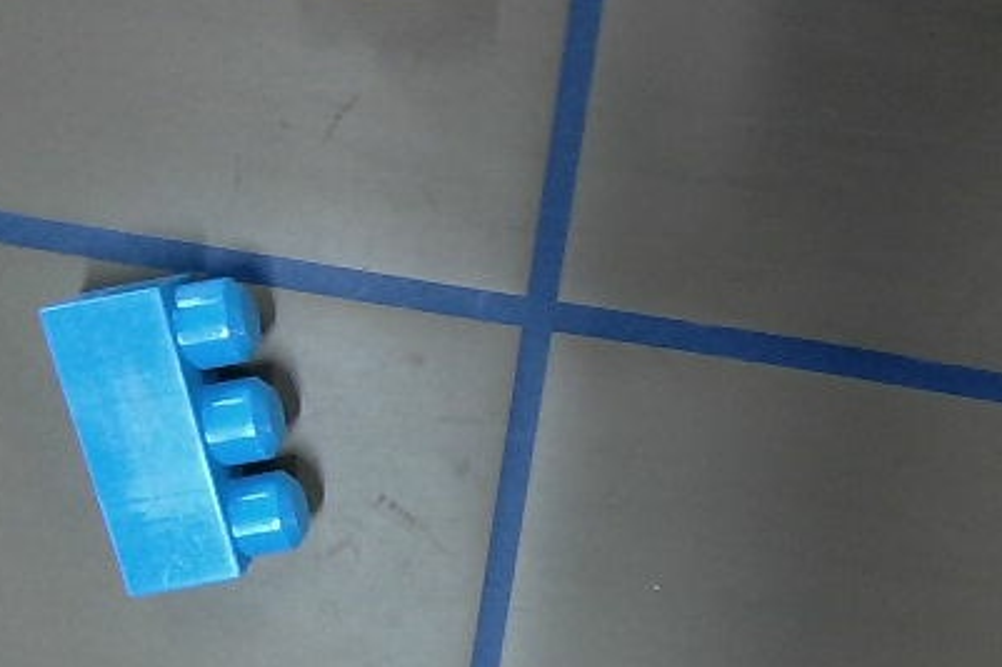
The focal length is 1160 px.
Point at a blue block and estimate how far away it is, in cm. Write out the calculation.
Pixel: (181, 438)
Edges: (142, 282), (227, 580)
Span in pixels = √((227 - 142)² + (580 - 282)²) = 310 px
Real span ≈ 9.6 cm
Depth = focal length · real span / span in pixels = 1160 · 9.6 / 310 = 35.9 cm
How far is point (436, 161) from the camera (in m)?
0.363
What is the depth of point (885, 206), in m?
0.365
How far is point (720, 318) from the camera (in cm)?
37.6
